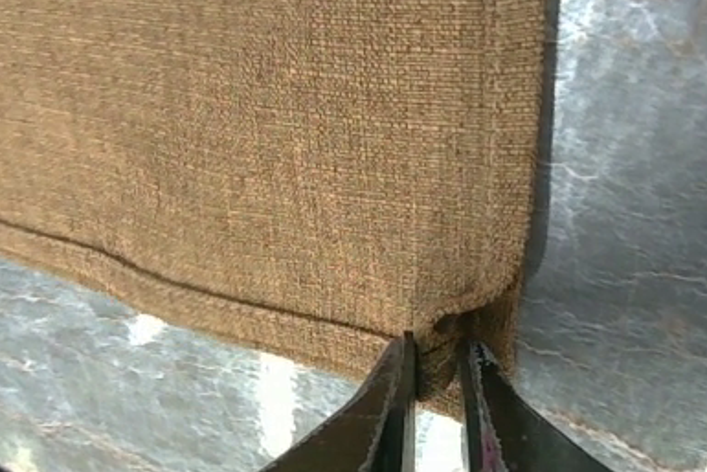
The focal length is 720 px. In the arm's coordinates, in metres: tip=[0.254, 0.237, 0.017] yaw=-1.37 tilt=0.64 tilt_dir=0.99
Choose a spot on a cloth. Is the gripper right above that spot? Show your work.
Cloth: at (204, 67)
Where the gripper would land: (448, 347)
Gap right in the picture ~ -0.058 m
Gap up in the picture ~ 0.054 m
Picture right, in the arm's axes = (cos(yaw), sin(yaw)) = (cos(-1.37), sin(-1.37)) = (0.199, -0.980)
Picture up, in the arm's axes = (-sin(yaw), cos(yaw)) = (0.980, 0.199)
Move = gap right * picture right + gap up * picture up = -0.058 * (0.199, -0.980) + 0.054 * (0.980, 0.199) = (0.041, 0.068) m
New position = tip + move = (0.254, 0.237) + (0.041, 0.068) = (0.295, 0.305) m
Length of the move = sqrt(0.041**2 + 0.068**2) = 0.079 m
Lined up (within 0.02 m)? 0.079 >= 0.02, so no
